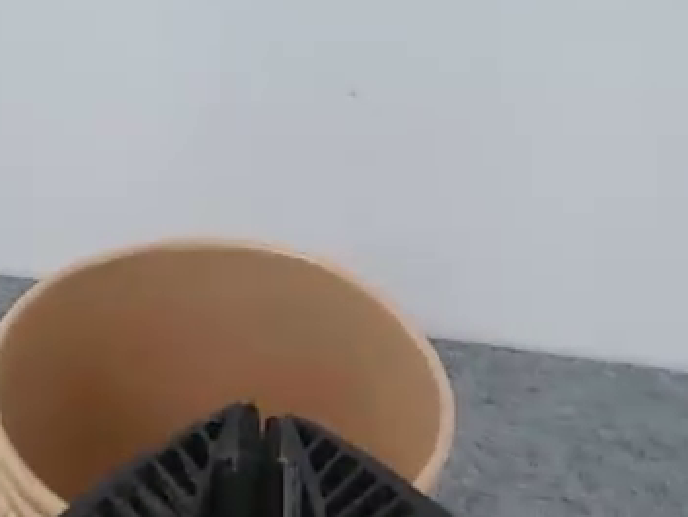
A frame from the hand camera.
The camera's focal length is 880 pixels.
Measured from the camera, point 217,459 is 4.4 inches away.
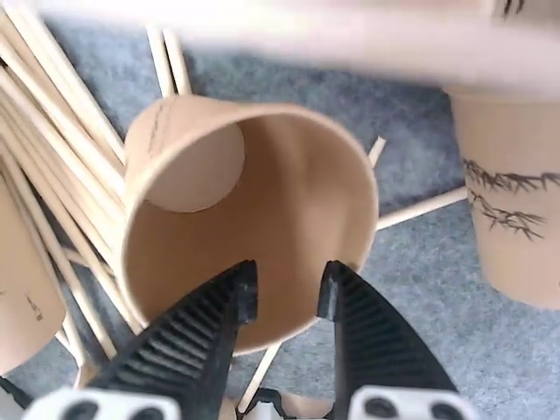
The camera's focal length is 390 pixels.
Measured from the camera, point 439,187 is 7.7 inches away.
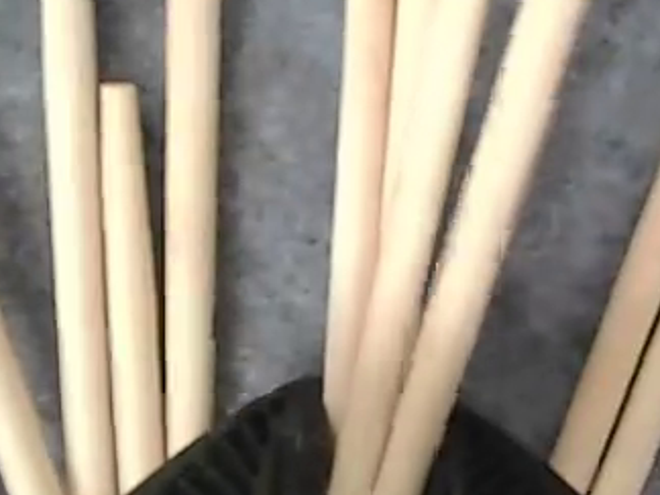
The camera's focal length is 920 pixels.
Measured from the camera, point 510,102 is 3.9 inches away.
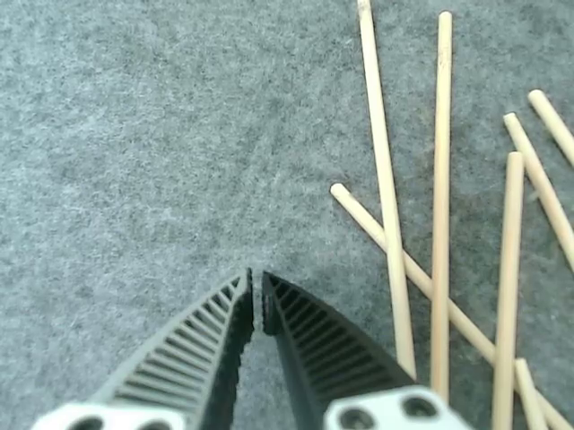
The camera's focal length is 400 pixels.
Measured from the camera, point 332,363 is 3.5 inches away.
